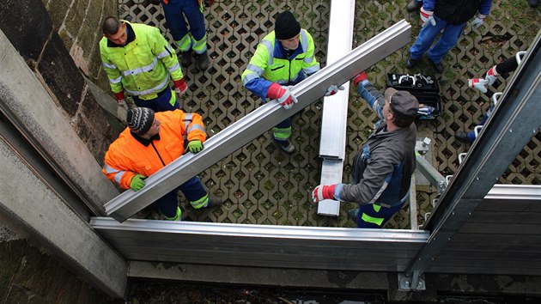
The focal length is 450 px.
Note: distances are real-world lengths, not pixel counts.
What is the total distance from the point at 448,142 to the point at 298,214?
199 cm

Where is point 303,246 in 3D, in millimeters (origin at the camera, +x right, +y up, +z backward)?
(295, -847, -3975)

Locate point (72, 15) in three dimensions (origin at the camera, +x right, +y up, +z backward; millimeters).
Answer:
(-1997, 1374, -4496)

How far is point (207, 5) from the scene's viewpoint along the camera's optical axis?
20.3 ft

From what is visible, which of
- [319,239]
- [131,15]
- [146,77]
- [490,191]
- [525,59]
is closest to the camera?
[525,59]

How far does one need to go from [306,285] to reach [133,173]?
2.08m

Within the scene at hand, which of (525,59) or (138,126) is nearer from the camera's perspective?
(525,59)

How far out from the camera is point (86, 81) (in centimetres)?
451

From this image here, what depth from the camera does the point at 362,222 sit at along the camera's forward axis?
443 centimetres

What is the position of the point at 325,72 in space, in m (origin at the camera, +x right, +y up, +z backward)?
(0.45, 0.65, -3.64)

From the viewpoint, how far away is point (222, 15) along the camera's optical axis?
20.2ft

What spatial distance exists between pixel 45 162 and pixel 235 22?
3514mm

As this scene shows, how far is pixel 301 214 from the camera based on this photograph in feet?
16.5

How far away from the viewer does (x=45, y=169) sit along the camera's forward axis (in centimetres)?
341

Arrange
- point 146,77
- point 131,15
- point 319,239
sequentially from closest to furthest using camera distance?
point 319,239 → point 146,77 → point 131,15

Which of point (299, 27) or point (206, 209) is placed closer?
point (299, 27)

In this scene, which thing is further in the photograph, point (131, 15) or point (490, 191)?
point (131, 15)

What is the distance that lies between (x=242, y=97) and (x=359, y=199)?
2507 mm

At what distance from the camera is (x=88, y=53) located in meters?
4.78

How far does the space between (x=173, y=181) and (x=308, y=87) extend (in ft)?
4.43

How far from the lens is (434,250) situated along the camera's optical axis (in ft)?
12.4

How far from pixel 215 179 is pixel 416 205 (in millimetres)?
2255

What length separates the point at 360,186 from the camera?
11.8ft
